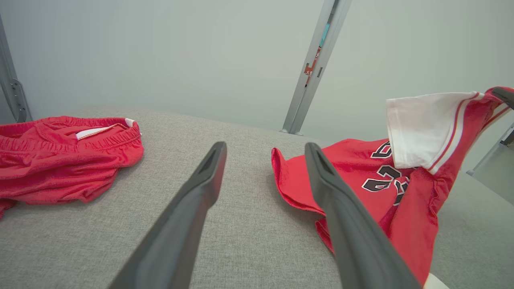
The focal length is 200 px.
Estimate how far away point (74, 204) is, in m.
0.20
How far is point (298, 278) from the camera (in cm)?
18.7
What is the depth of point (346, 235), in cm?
6.2
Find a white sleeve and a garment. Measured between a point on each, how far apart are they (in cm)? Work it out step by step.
White sleeve: pixel (434, 129), depth: about 29.4 cm
Garment: pixel (90, 153), depth: about 20.8 cm
Gap across the image: about 45.7 cm
Depth gap = 29.4 - 20.8 = 8.6 cm
Total distance = sqrt(gap across the image^2 + depth gap^2) = sqrt(45.7^2 + 8.6^2) = 46.5 cm
